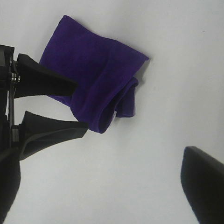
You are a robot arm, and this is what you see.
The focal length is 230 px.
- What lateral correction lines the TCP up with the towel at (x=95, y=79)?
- Left: 0.1 centimetres.
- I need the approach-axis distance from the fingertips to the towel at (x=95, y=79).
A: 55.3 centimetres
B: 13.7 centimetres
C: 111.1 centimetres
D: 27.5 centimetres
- D
